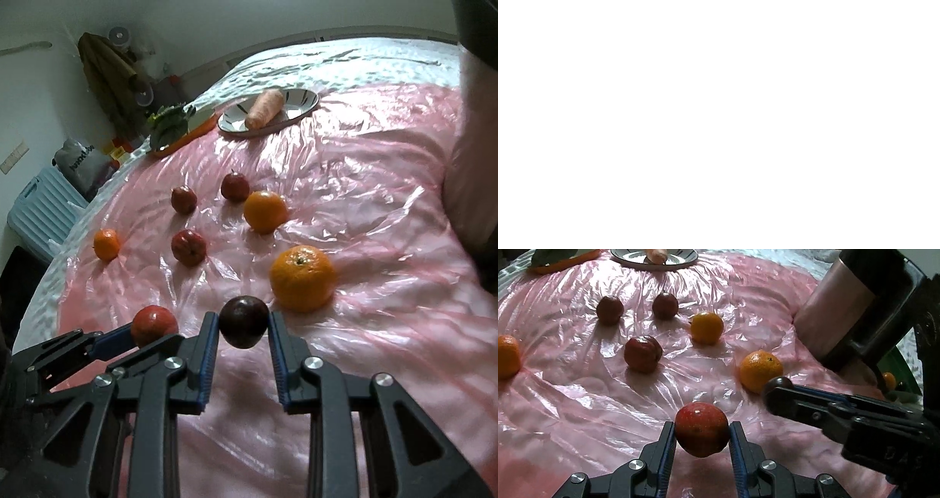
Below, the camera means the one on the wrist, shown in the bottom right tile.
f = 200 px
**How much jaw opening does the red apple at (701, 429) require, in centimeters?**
3.0 centimeters wide.

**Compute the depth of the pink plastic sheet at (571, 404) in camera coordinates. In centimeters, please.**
About 13.6 centimeters from the camera.

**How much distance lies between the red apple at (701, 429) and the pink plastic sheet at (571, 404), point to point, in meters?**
~0.112 meters

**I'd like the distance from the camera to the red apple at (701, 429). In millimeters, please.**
Estimated at 102 millimeters.

